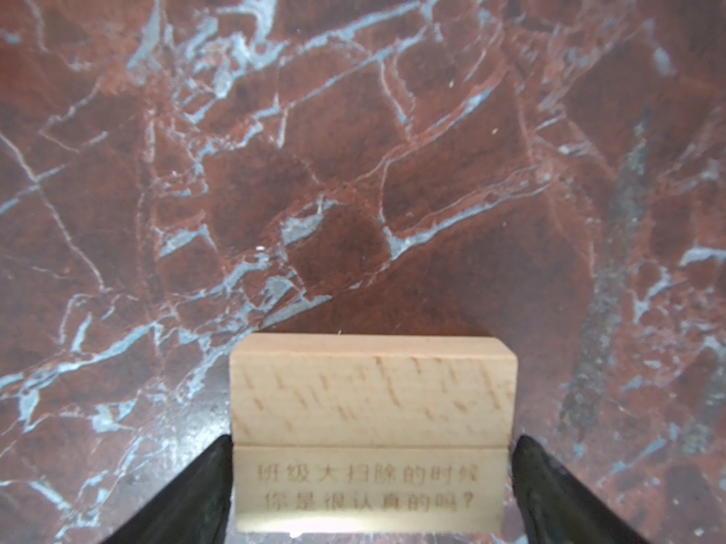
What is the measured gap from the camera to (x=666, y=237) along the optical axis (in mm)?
89

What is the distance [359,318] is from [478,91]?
0.226 ft

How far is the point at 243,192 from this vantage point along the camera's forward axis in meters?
0.09

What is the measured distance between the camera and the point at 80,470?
0.330 feet

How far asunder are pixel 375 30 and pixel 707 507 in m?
0.18

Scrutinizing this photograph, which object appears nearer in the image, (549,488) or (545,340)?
(549,488)

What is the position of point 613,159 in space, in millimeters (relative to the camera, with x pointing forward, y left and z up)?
(87, -72, 30)

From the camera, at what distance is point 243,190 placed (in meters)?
0.09

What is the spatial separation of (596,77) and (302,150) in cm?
8.4

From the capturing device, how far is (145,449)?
99 mm

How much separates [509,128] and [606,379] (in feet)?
0.26

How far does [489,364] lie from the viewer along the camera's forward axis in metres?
0.08

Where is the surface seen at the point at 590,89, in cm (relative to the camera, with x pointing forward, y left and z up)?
(8.4, -6.3, 4.8)

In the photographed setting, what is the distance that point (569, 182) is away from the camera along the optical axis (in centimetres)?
8.8

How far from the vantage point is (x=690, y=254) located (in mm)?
90
